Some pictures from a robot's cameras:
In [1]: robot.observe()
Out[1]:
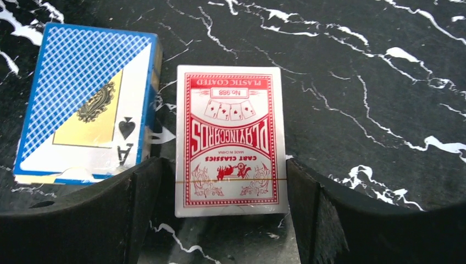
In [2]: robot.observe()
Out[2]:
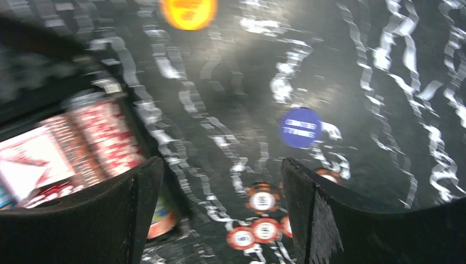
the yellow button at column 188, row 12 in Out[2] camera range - 24 cm
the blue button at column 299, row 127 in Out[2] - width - 5 cm
